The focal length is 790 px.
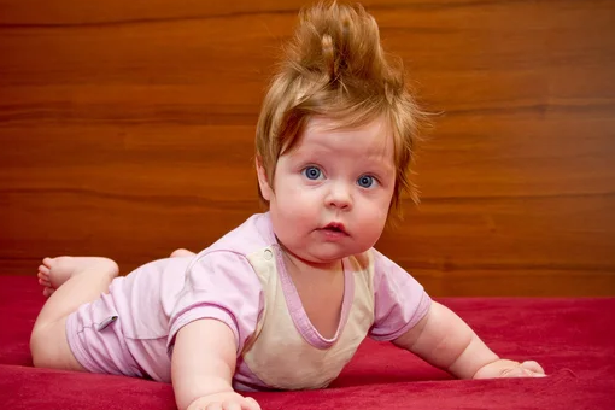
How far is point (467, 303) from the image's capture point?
1.43 meters

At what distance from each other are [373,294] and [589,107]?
0.86 meters

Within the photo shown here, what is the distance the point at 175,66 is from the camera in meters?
1.70

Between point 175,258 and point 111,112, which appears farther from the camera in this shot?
point 111,112

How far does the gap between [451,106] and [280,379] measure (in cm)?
90

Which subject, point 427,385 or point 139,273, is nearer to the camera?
point 427,385

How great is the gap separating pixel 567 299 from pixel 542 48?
0.54 m

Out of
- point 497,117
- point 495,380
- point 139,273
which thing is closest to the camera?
point 495,380

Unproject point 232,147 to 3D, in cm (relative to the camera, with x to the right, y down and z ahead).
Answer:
(-16, -12, 170)

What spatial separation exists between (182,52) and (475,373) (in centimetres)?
100

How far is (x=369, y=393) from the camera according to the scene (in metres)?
0.87

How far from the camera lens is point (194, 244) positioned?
174 centimetres

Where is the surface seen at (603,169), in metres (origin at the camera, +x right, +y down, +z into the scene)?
(0.61, -0.07, 1.66)

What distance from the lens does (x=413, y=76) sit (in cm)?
165

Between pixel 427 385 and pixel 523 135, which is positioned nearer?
pixel 427 385

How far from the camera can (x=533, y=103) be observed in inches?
65.1

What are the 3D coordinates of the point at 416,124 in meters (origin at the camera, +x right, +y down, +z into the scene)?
(0.13, -0.10, 0.95)

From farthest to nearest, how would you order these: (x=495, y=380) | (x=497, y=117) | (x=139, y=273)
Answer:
(x=497, y=117)
(x=139, y=273)
(x=495, y=380)

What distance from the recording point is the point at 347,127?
86 centimetres

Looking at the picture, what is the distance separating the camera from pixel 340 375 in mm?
1061

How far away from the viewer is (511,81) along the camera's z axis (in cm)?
166

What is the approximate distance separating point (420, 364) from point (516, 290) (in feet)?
2.14

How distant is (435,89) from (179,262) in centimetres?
82
